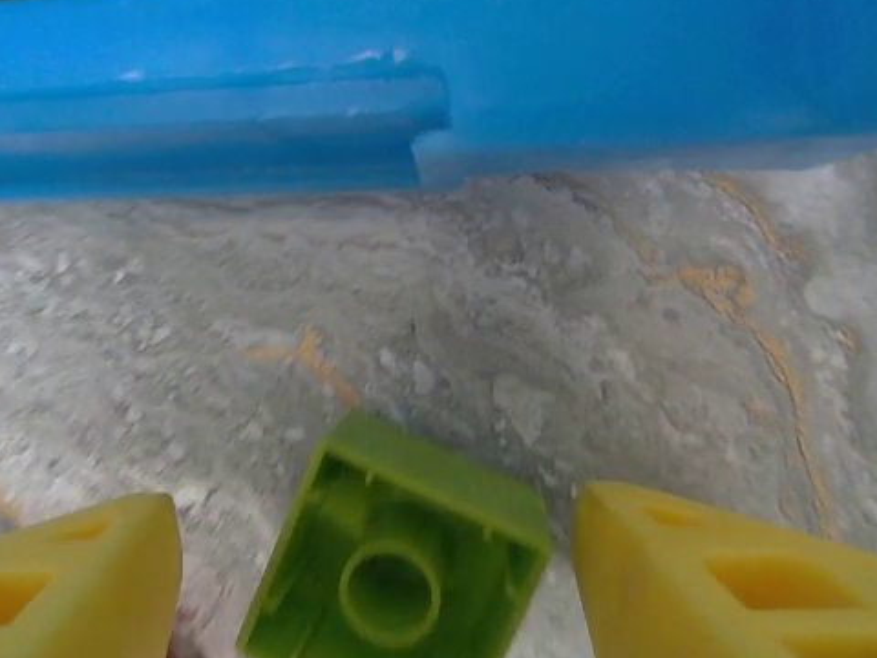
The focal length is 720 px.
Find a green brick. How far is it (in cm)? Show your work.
Position in the image: (412, 552)
Endpoints: (286, 527), (514, 630)
Apparent span = sqrt((514 - 286)^2 + (630 - 527)^2) = 250 px
Real span ≈ 3.1 cm
Distance = focal length * real span / apparent span = 720 * 3.1 / 250 = 8.9 cm
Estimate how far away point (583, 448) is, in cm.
10.8
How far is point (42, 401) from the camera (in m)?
0.12
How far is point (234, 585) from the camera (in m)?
0.12
